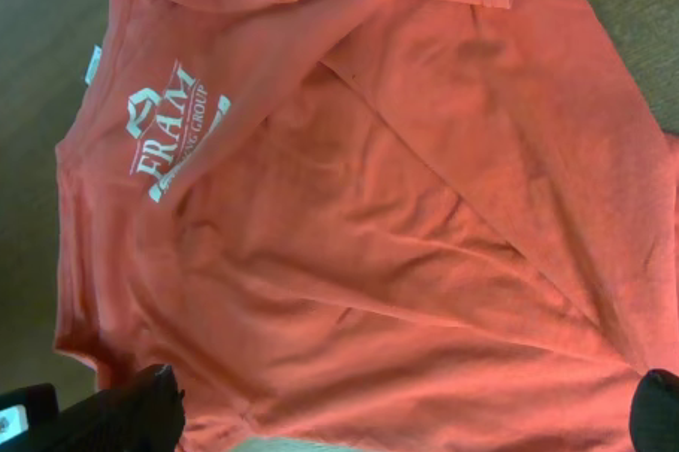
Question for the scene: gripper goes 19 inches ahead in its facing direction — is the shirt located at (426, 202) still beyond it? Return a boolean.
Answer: false
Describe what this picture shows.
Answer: A wrinkled orange-red shirt with a white printed logo lies spread on a dark surface, with black gripper parts at the lower corners.
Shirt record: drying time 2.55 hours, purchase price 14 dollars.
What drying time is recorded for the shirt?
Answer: The shirt's recorded drying time is 2.55 hours.
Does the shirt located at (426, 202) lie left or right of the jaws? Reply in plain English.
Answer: That's right.
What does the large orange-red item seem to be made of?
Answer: Soft fabric, possibly cotton
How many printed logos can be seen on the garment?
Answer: Just one
